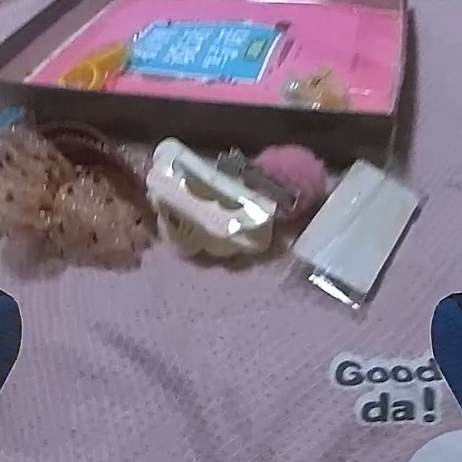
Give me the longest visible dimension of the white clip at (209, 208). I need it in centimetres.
Roughly 7.1 cm.
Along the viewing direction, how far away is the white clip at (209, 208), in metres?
Roughly 0.242 m.
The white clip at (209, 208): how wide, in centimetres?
Roughly 4.3 cm.
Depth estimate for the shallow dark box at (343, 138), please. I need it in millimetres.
Roughly 275 mm.
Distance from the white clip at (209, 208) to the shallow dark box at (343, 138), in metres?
Roughly 0.087 m.
